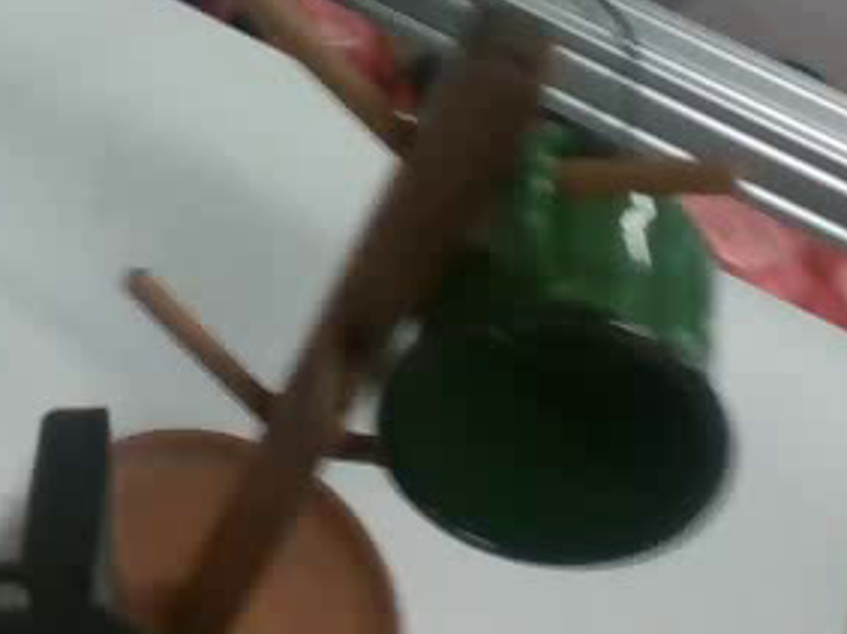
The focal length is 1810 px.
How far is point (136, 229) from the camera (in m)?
0.787
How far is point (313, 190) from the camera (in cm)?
83.0
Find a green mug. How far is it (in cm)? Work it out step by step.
Location: (551, 410)
Opposite edges: (483, 548), (687, 215)
Size in the image = sqrt((687 - 483)^2 + (548 - 215)^2) = 391 px
Physical size ≈ 10.3 cm
Depth = focal length * physical size / size in the image = 1810 * 10.3 / 391 = 47.7 cm
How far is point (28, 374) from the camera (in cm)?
72.2
